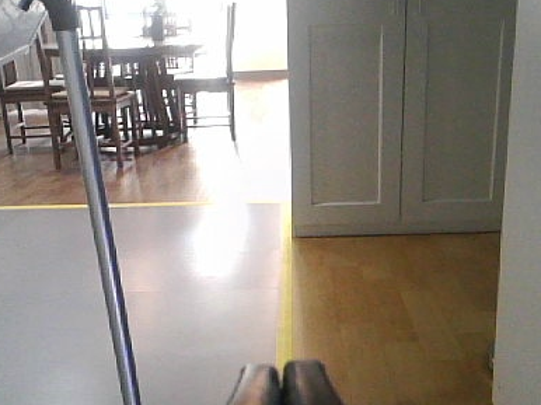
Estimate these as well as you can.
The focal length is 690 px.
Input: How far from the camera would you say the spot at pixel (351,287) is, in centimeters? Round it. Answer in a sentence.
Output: The z-distance from the camera to the spot at pixel (351,287) is 253 centimeters.
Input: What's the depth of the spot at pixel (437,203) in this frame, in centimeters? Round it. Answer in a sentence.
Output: The distance from the camera to the spot at pixel (437,203) is 305 centimeters.
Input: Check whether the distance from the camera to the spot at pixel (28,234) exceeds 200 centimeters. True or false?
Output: True.
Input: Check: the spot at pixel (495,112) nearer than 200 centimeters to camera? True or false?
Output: False.
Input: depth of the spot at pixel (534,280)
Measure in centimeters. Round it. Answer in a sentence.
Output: The spot at pixel (534,280) appears at a camera distance of 146 centimeters.
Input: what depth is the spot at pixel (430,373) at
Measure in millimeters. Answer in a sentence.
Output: Looking through the camera, the spot at pixel (430,373) is about 1951 millimeters away.
